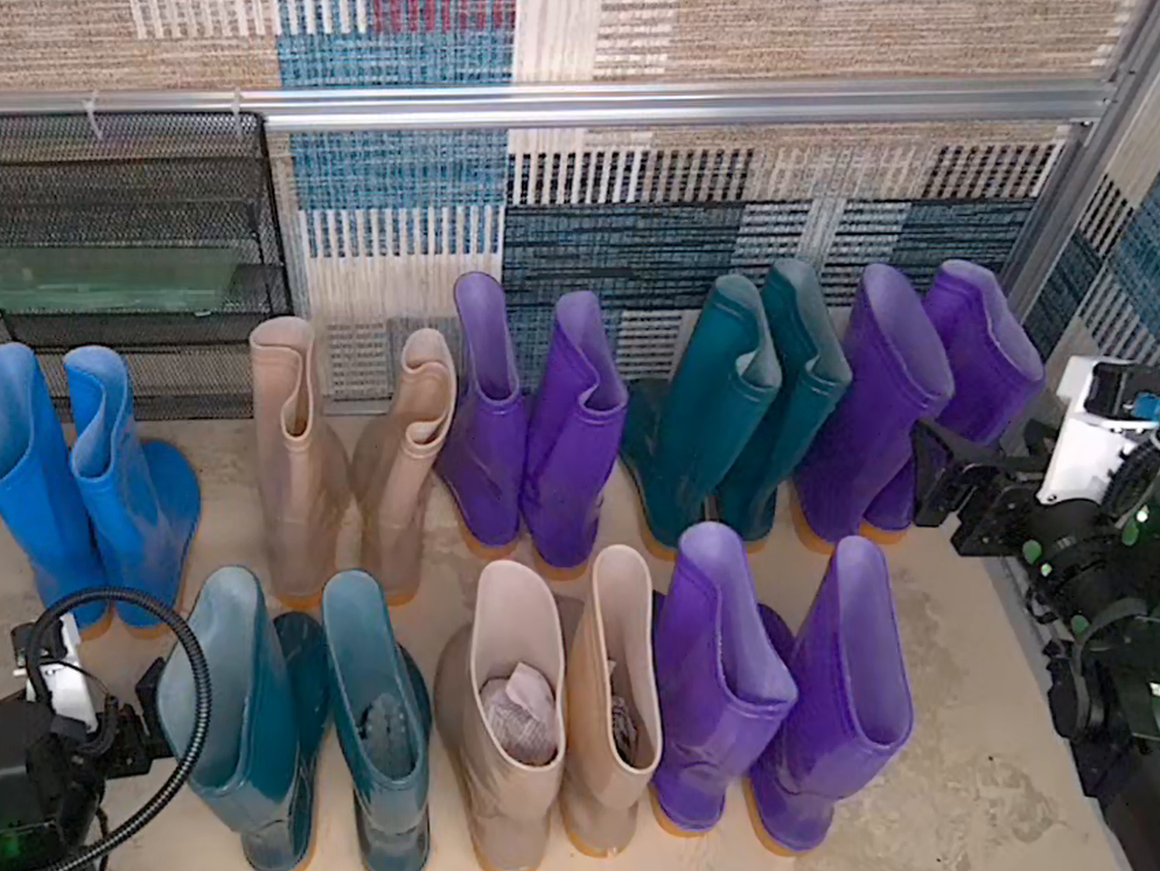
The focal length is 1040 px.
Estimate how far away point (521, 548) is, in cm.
109.5
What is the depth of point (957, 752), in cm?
95.4
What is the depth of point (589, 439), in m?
0.89
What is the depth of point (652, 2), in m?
0.91
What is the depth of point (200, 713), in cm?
65.6
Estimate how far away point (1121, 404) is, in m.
0.60
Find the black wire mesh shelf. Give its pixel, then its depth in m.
(159, 241), 1.096 m
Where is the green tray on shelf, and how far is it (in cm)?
(3, 279), 99.7 cm
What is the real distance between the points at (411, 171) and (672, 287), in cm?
32.7
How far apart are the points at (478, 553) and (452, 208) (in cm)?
35.9
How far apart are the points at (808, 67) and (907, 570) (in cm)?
50.2
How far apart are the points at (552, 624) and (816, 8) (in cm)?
61.0
